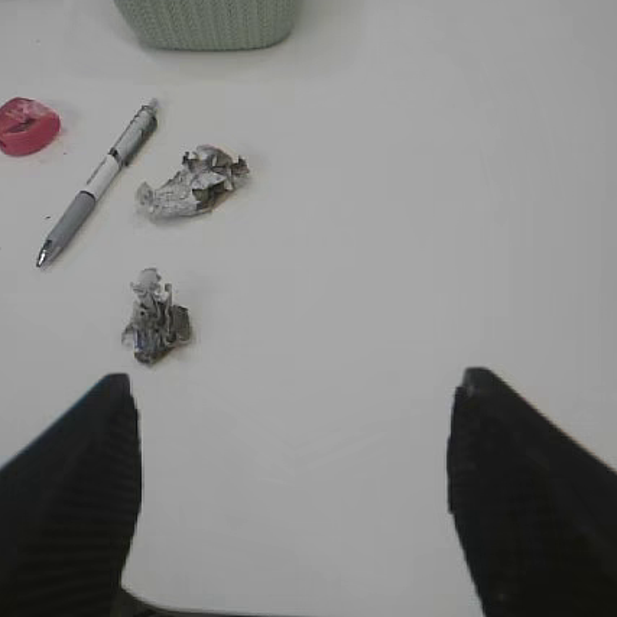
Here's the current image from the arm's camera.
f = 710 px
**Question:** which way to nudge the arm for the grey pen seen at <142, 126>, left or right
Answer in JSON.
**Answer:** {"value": "left"}

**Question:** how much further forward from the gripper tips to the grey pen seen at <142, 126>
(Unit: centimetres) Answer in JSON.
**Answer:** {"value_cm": 36.7}

